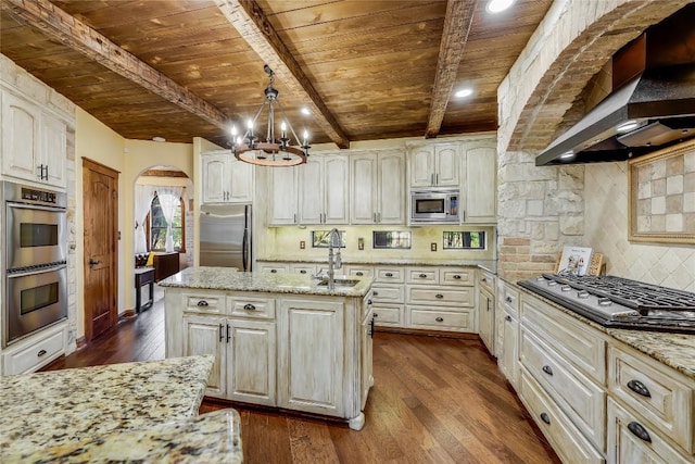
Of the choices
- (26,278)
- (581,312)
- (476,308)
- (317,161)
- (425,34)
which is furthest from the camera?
(317,161)

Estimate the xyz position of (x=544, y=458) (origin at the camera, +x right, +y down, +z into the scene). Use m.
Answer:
(1.20, 1.37, 1.92)

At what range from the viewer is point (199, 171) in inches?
185

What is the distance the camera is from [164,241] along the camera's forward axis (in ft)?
27.0

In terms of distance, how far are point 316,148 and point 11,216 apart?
355 cm

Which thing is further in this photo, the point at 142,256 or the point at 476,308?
the point at 142,256

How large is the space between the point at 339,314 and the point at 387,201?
8.21 ft

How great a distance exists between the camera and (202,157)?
15.4 feet

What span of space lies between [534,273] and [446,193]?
59.9 inches

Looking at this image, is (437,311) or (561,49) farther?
(437,311)

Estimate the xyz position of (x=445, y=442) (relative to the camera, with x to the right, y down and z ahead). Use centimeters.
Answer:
(64, 137, 206)

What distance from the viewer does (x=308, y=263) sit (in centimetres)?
434

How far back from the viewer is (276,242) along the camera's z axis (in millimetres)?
5117

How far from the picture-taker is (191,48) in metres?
2.43

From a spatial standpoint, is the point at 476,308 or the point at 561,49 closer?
the point at 561,49

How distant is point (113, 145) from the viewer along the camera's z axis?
4.41 m

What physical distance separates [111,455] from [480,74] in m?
3.33

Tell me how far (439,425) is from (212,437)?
2.10 meters

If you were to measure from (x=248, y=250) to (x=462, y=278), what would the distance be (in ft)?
9.38

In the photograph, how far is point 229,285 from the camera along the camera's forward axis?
235cm

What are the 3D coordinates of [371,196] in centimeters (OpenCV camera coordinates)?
(34, -50, 442)

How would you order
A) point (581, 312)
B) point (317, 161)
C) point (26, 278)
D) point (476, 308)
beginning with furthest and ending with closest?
point (317, 161) → point (476, 308) → point (26, 278) → point (581, 312)

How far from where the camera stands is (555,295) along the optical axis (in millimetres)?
1919
